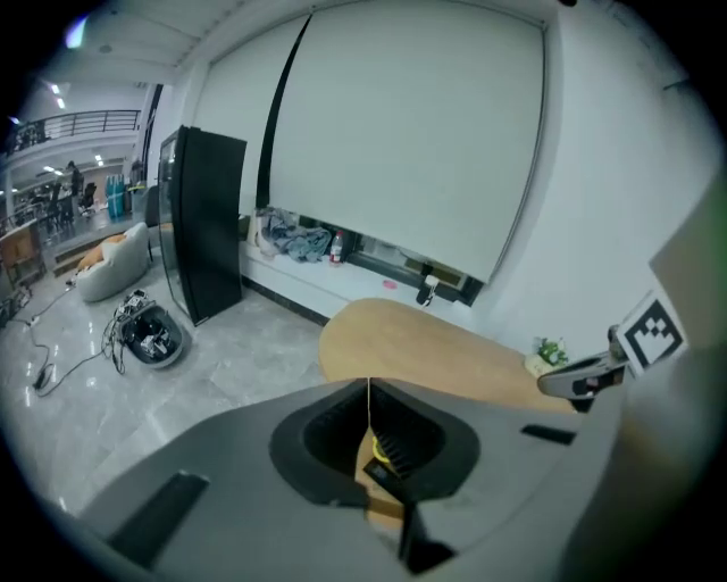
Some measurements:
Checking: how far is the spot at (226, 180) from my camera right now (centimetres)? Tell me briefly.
It's 67.2 cm away.
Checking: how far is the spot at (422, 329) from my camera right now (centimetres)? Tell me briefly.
It's 59.4 cm away.
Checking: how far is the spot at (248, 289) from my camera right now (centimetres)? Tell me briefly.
It's 125.3 cm away.
